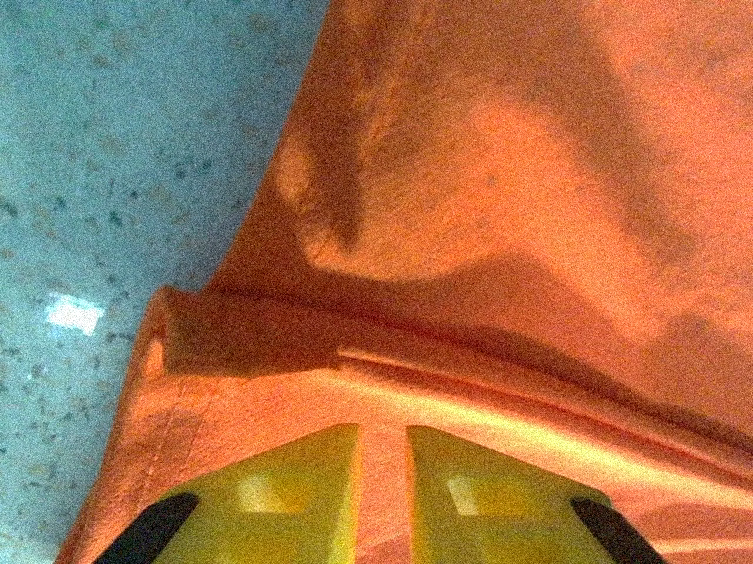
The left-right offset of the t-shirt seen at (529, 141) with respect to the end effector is 3 cm to the right.
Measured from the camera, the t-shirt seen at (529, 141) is 10 cm away.
